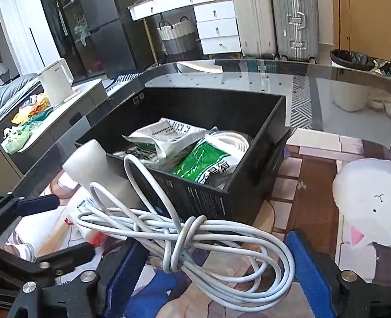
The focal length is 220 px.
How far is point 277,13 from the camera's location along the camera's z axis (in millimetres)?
1370

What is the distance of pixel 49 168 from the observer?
15.18 inches

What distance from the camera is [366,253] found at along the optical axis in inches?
4.96

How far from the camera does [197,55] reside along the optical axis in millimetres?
2007

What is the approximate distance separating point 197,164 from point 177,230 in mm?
101

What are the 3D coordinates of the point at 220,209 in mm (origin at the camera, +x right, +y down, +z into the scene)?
(15, 30, 128)

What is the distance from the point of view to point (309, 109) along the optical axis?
338mm

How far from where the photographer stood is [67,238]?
0.211 metres

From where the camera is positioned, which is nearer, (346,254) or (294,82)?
(346,254)

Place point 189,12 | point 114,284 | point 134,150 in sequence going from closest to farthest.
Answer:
point 114,284
point 134,150
point 189,12

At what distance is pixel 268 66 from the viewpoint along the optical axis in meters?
0.471

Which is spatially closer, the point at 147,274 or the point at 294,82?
the point at 147,274

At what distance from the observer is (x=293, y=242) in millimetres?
95

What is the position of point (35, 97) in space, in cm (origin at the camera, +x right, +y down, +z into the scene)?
(-97.3, -38.6, 105.3)

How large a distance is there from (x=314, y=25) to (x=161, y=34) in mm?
1349

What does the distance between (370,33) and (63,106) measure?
2543 millimetres

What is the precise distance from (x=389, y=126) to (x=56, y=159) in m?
0.639

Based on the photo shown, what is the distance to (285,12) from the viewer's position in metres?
1.324

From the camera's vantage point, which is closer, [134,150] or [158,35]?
[134,150]

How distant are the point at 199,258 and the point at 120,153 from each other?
0.439ft

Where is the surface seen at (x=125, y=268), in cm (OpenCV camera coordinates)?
(-3.0, 4.4, 8.1)

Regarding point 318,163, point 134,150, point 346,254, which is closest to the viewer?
point 346,254

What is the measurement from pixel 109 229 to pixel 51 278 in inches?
2.97
